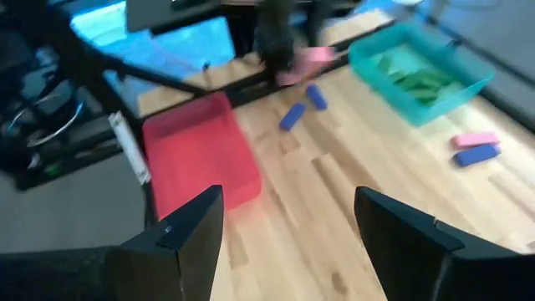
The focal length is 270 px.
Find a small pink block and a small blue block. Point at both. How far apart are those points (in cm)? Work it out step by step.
Small pink block: at (466, 140), depth ≈ 52.0 cm
Small blue block: at (486, 151), depth ≈ 50.3 cm
Offset in the image plane ≈ 3.2 cm
Depth offset = 52.0 - 50.3 = 1.7 cm
Total distance = √(offset in the image plane² + depth offset²) = √(3.2² + 1.7²) = 3.6 cm
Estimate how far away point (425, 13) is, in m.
2.245
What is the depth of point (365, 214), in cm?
9.8
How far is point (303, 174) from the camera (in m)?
0.538
